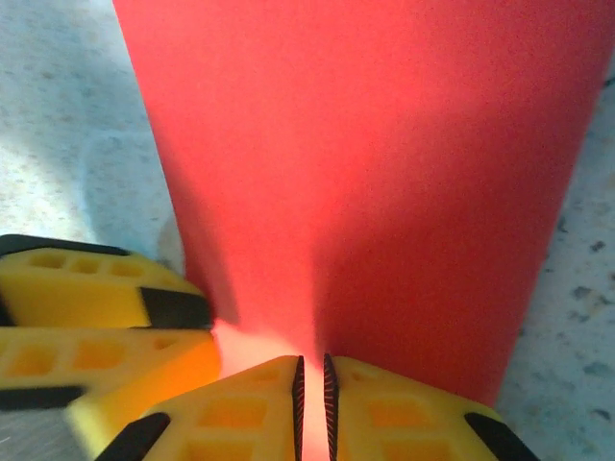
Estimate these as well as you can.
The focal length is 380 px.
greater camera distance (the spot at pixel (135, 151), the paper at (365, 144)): The spot at pixel (135, 151)
